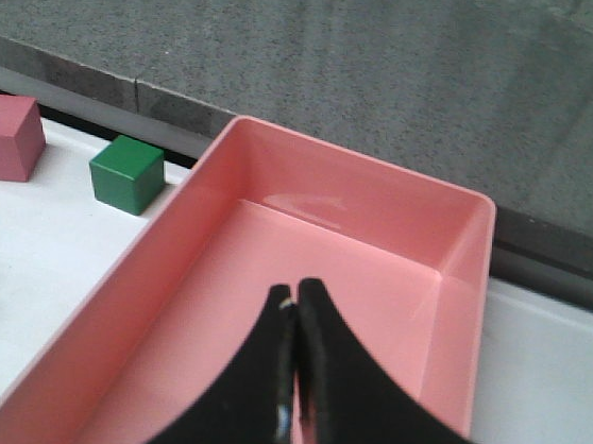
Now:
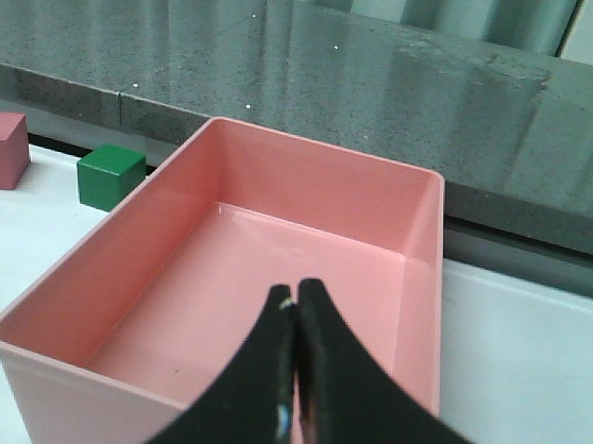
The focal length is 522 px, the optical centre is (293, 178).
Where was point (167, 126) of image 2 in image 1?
[188, 118]
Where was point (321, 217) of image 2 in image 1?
[352, 227]
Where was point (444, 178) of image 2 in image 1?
[496, 204]
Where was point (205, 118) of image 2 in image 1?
[229, 115]
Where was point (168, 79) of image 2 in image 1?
[191, 56]
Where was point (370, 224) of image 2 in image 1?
[405, 241]
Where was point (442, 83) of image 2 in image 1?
[509, 49]
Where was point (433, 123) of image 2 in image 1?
[491, 114]
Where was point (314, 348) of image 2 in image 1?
on the gripper
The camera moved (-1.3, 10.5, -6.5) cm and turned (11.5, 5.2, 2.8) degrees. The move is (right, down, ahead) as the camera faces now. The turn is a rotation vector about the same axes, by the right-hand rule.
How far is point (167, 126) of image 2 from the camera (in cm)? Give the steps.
Match in image 1: (188, 118)
Lens distortion: small
Without the rotation = (188, 118) rotated by (-11.5, -5.2, -2.8) degrees = (137, 230)
Disparity in y = 230 - 126 = 104 px
Pixels from centre = 230 - 178 = 52 px
Depth = (focal length * move down - pixels from centre * move ahead) / disparity = (522 * 10.5 - 52 * (-6.5)) / 104 = (5481 - (-338)) / 104 = 5819 / 104 = 56.0 cm
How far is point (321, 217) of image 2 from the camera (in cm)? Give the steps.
Match in image 1: (352, 227)
Lens distortion: small
Without the rotation = (352, 227) rotated by (-11.5, -5.2, -2.8) degrees = (311, 334)
Disparity in y = 334 - 217 = 117 px
Pixels from centre = 334 - 178 = 156 px
Depth = (focal length * move down - pixels from centre * move ahead) / disparity = (522 * 10.5 - 156 * (-6.5)) / 117 = (5481 - (-1014)) / 117 = 6495 / 117 = 55.5 cm
